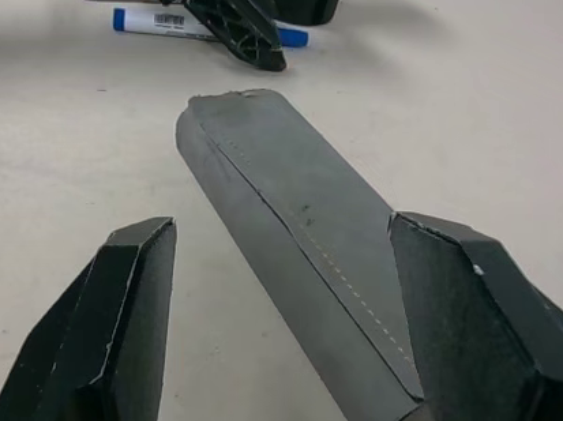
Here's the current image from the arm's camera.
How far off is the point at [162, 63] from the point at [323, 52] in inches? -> ~4.4 inches
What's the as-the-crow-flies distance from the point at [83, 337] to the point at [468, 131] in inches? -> ~11.1 inches
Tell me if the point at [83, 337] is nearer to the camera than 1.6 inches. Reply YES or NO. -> NO
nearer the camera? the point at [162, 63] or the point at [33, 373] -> The point at [33, 373]
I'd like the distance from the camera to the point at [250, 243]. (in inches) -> ~7.7 inches
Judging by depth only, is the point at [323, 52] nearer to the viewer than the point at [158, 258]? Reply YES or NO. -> NO
